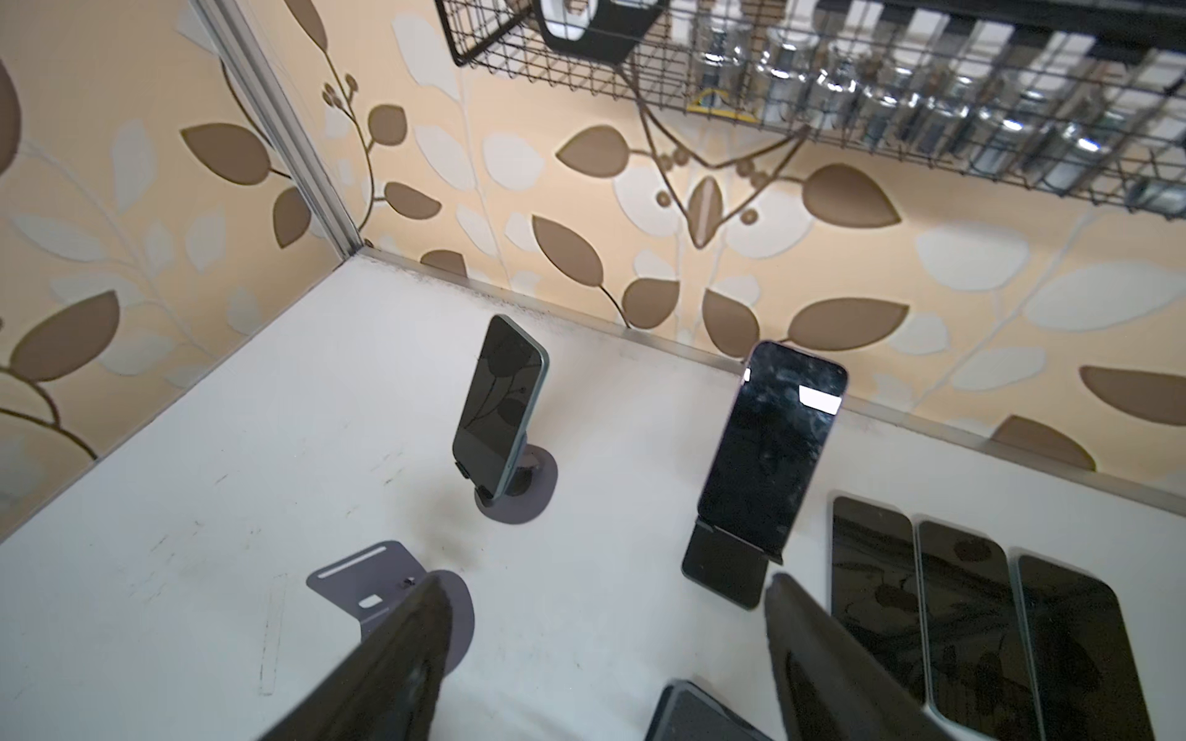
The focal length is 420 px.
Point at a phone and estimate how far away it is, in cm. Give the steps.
Pixel: (769, 449)
Edge pixels: (736, 537), (804, 353)
Apparent span = √((804 − 736)² + (537 − 353)²) = 196 px
Physical span ≈ 14.5 cm
Distance from the camera = focal length × physical span / apparent span = 420 × 14.5 / 196 = 31.1 cm
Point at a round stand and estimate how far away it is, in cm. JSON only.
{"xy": [519, 504], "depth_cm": 42.1}
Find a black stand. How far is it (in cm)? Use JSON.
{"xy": [724, 572], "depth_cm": 37.4}
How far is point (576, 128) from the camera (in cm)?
42.4
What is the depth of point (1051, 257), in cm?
33.5
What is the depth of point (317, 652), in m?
0.350
